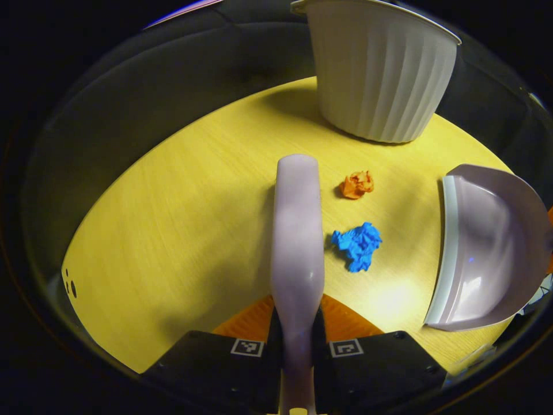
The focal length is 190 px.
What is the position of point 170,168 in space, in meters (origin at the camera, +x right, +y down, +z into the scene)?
(-0.170, -0.070, 0.252)

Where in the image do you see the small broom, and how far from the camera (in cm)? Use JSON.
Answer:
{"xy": [296, 230], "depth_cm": 11.8}

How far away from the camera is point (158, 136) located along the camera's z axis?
10.43 inches

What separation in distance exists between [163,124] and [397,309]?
1.444ft

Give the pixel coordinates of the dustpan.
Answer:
[481,248]

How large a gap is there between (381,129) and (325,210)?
147mm

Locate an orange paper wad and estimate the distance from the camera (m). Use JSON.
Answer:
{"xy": [356, 184], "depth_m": 0.174}

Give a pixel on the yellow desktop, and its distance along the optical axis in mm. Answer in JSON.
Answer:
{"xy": [168, 230], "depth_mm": 196}

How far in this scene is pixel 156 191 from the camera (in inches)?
9.19

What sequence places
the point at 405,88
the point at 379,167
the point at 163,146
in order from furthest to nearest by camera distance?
the point at 163,146 > the point at 379,167 > the point at 405,88

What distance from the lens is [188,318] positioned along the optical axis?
0.473 ft

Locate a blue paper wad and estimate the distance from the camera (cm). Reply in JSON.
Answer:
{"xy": [357, 245], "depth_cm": 14.6}

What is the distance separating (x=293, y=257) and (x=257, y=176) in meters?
0.137

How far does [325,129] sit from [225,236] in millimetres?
217

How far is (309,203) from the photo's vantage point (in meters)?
0.128

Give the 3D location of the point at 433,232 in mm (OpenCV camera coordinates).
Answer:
(178, 32, 152)

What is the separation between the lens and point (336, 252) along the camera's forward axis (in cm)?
16.2

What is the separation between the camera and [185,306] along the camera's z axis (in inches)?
5.93

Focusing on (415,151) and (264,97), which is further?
(264,97)

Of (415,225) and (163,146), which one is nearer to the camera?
(415,225)

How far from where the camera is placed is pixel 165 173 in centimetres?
24.9

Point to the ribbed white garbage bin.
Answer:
[384, 74]

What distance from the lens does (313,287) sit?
0.100 m
